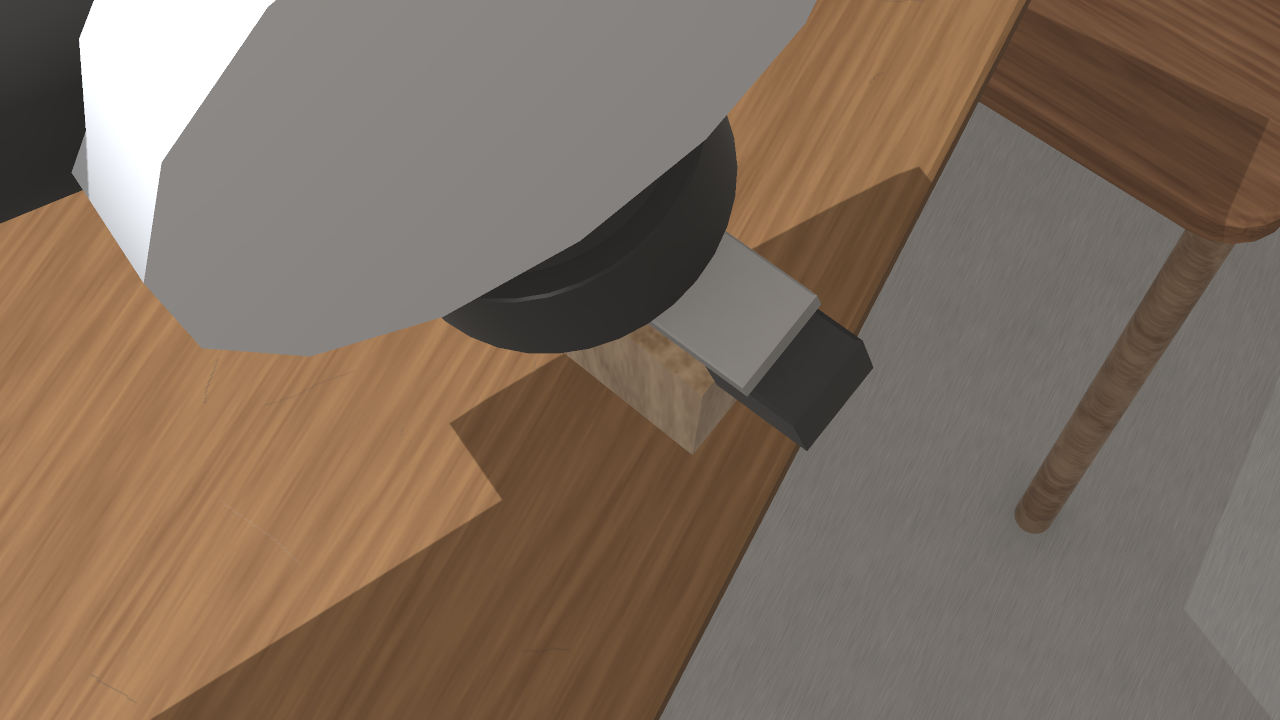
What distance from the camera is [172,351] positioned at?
2.080 ft

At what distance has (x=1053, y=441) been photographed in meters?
1.676

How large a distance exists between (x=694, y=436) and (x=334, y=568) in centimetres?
14.5

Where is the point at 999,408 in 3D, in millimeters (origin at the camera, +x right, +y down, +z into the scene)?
(266, 36, 1684)

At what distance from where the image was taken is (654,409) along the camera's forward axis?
516mm

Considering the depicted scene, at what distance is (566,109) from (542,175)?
14 millimetres

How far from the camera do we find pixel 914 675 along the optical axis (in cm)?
158.6

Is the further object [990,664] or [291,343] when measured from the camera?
[990,664]

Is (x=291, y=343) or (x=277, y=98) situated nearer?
(x=277, y=98)

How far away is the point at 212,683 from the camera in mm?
593

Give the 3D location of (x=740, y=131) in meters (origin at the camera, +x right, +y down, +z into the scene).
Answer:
(0.030, -0.068, 0.682)

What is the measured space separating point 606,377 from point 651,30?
25.1 centimetres

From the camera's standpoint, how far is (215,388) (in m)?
0.630

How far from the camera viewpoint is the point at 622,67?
0.285 m

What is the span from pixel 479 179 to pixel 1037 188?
152.5 cm

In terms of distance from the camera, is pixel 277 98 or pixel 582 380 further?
pixel 582 380

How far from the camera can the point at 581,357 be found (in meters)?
0.529

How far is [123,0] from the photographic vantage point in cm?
24.0

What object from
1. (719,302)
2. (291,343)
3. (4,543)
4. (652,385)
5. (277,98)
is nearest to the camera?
(277,98)

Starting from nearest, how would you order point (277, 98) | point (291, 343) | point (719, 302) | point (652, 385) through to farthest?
point (277, 98) < point (291, 343) < point (719, 302) < point (652, 385)

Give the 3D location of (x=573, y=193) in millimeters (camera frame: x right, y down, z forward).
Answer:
(-9, -22, 307)

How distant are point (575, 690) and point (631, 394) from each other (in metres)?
0.112

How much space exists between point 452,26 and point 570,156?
0.048 m
